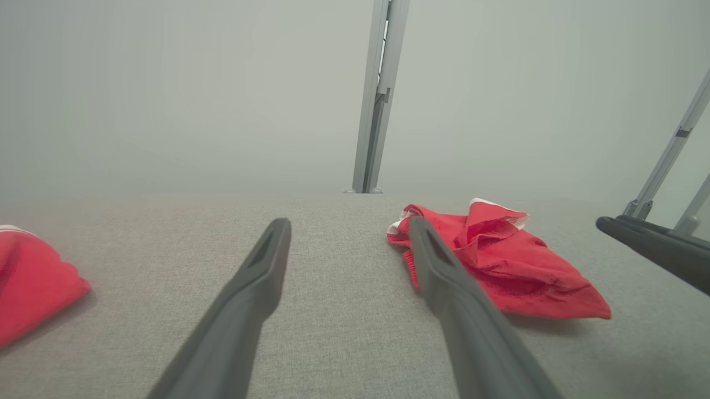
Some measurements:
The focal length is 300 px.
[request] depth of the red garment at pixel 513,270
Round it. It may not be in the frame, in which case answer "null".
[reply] About 25 cm from the camera.
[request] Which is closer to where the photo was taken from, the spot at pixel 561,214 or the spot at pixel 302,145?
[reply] The spot at pixel 561,214 is closest.
